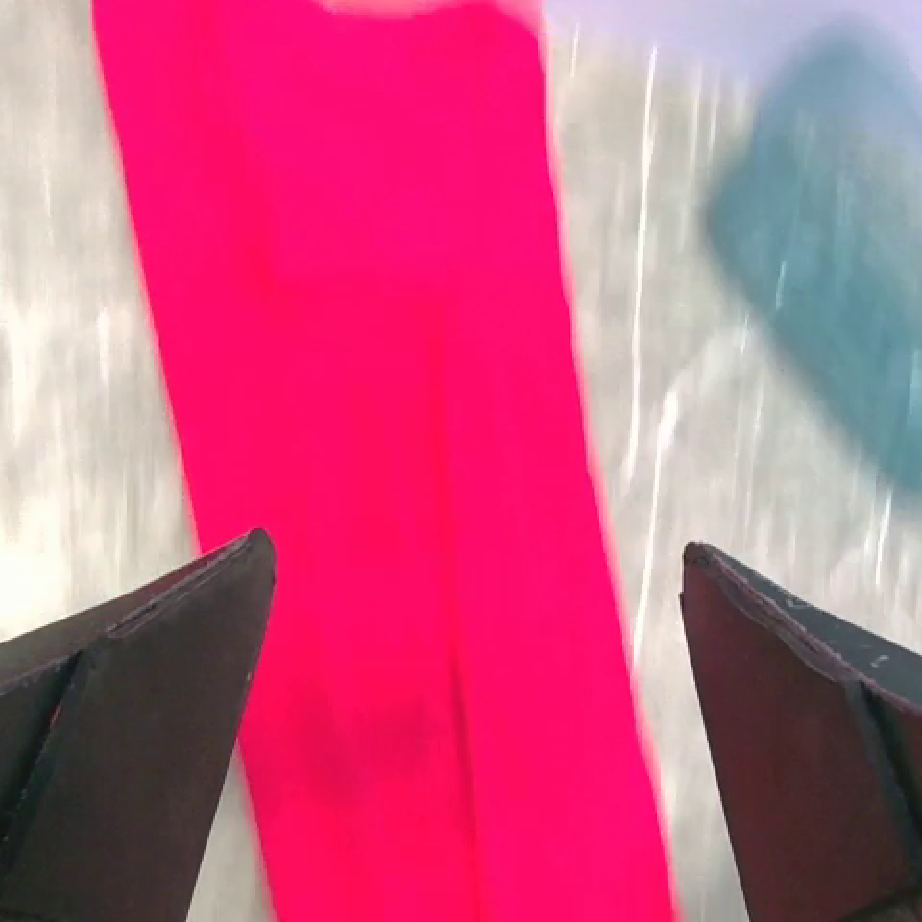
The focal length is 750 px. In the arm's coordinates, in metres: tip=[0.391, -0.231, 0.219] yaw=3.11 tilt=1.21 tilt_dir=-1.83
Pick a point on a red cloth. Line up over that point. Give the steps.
Red cloth: at (342, 196)
Spot straight below the gripper: (242, 614)
Offset right in the image: about 0.024 m
Offset up in the image: about 0.205 m
Image right, in the arm's axes = (cos(yaw), sin(yaw)) = (cos(3.11), sin(3.11)) = (-1.000, 0.032)
Image up, in the arm's axes = (-sin(yaw), cos(yaw)) = (-0.032, -1.000)
Move = offset right * image right + offset up * image up = 0.024 * (-1.000, 0.032) + 0.205 * (-0.032, -1.000) = (-0.031, -0.204) m
Goal = tip + move = (0.391, -0.231) + (-0.031, -0.204) = (0.360, -0.435) m
Length of the move = sqrt((-0.031)^2 + (-0.204)^2) = 0.206 m
Lined up before moving (within 0.02 m)? 0.206 >= 0.02, so no
